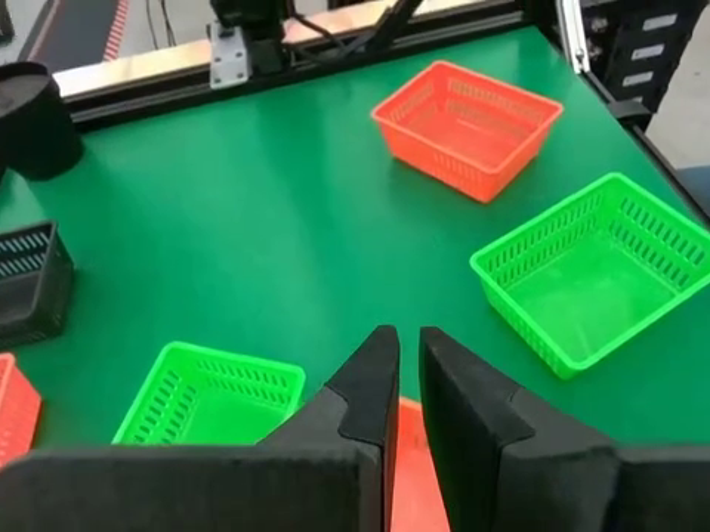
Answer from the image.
Pick the nearer of the spot at pixel x=698, y=111 and the spot at pixel x=129, y=288. Use a full sentence.
Out of the spot at pixel x=698, y=111 and the spot at pixel x=129, y=288, closest to the camera is the spot at pixel x=129, y=288.
What distance separates the spot at pixel x=651, y=466 from the camera in metres? Use a full sentence.
Measured from the camera, the spot at pixel x=651, y=466 is 0.034 m away.
Find the difference in distance from the camera, the spot at pixel x=443, y=225 versus the spot at pixel x=151, y=430. I need it in metres. Use a full sentence.
In this image, the spot at pixel x=443, y=225 is behind the spot at pixel x=151, y=430 by roughly 0.111 m.
How much distance separates the camera from the spot at pixel x=377, y=213 in metres? Use a full sentence.
The estimated depth of the spot at pixel x=377, y=213 from the camera is 0.484 m.
please estimate depth for the spot at pixel x=104, y=290
I need it in metres. Use a full sentence.
Judging by eye, the spot at pixel x=104, y=290 is 0.477 m from the camera.
For the log: distance between the spot at pixel x=698, y=111 and the spot at pixel x=129, y=288 in metres? Use a full sentence.
The real-world distance between the spot at pixel x=698, y=111 and the spot at pixel x=129, y=288 is approximately 1.977 m.
If you measured straight from the spot at pixel x=104, y=290 to the spot at pixel x=377, y=213 with a ruler, what would you get in metres? Use a full sentence.
The spot at pixel x=104, y=290 and the spot at pixel x=377, y=213 are 0.282 m apart.
